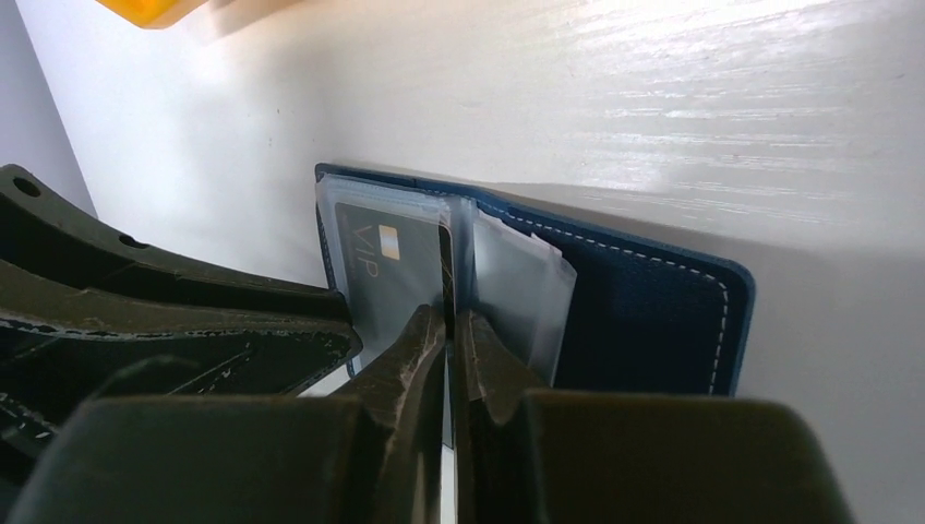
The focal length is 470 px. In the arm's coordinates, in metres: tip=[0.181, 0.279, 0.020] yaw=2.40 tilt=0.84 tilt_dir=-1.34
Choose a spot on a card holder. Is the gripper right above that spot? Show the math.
Card holder: at (663, 297)
Going straight down, the gripper lands at: (450, 317)
Gap right in the image ≈ 0.059 m
Gap up in the image ≈ 0.027 m
Image right, in the arm's axes = (cos(yaw), sin(yaw)) = (cos(2.40), sin(2.40)) = (-0.737, 0.675)
Image up, in the arm's axes = (-sin(yaw), cos(yaw)) = (-0.675, -0.737)
Move = gap right × image right + gap up × image up = 0.059 × (-0.737, 0.675) + 0.027 × (-0.675, -0.737) = (-0.062, 0.020) m
Goal = tip + move = (0.181, 0.279) + (-0.062, 0.020) = (0.119, 0.299) m
Length of the move = √((-0.062)² + 0.020²) = 0.065 m
Lined up (within 0.02 m)? 0.065 ≥ 0.02, so no
